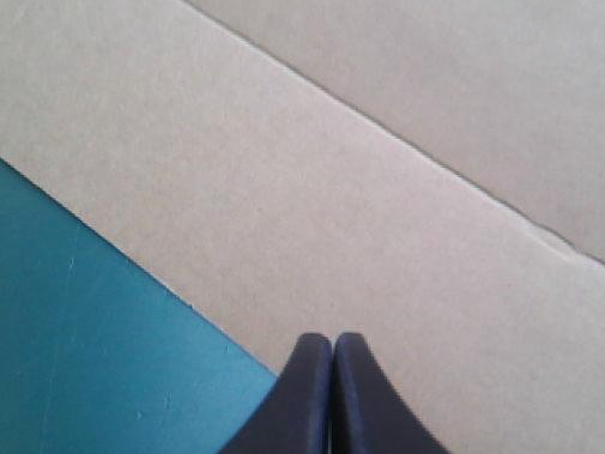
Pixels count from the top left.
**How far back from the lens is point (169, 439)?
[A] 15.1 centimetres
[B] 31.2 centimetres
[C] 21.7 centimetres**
C

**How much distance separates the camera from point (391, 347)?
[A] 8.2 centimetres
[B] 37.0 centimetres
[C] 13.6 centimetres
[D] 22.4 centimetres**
D

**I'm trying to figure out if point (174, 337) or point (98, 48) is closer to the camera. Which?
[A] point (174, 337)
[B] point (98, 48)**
A

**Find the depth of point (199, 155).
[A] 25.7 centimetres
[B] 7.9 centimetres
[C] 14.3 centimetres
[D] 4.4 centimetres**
A

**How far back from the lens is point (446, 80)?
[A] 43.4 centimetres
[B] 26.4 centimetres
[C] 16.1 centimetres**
B

